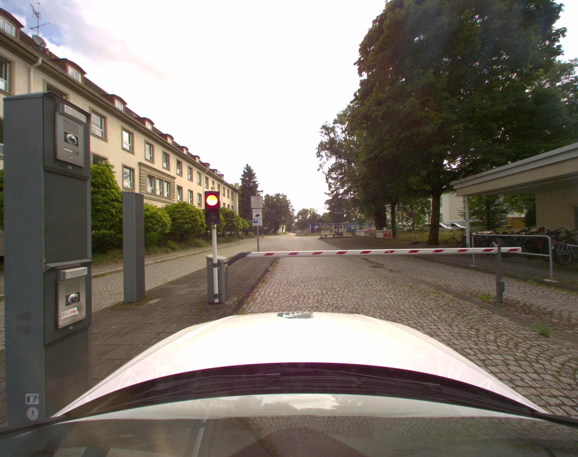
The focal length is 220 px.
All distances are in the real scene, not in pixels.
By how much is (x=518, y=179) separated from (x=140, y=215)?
64.9ft

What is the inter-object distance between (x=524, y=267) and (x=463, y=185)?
5523mm

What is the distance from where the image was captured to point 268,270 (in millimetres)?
8637

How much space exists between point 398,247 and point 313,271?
10729mm

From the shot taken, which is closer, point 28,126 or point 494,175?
point 28,126

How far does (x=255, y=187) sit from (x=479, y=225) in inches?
1835

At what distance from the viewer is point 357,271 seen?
8.39m

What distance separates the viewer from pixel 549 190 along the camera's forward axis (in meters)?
10.6

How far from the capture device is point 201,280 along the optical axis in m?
6.27

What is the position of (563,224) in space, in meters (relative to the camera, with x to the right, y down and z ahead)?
(13.17, -0.20, 10.37)

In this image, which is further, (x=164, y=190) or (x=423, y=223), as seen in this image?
(x=423, y=223)

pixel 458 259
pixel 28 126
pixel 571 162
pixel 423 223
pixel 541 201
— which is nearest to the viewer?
pixel 28 126

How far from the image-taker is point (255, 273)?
7298 mm

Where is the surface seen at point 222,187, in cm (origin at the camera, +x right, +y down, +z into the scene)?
(-1397, -854, 4703)

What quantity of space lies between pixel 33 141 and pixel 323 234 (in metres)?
51.6

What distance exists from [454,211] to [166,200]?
56.5 m

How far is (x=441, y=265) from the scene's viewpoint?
914cm

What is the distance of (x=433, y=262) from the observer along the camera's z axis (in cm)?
993

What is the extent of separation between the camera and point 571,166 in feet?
22.4

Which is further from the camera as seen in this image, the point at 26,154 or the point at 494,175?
the point at 494,175

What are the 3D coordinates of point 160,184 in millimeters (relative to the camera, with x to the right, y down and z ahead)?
(-14782, -5052, 25633)

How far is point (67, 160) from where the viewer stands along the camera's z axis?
4.64 ft

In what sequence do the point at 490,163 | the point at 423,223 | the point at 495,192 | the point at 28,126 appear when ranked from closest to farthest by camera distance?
the point at 28,126 < the point at 495,192 < the point at 490,163 < the point at 423,223
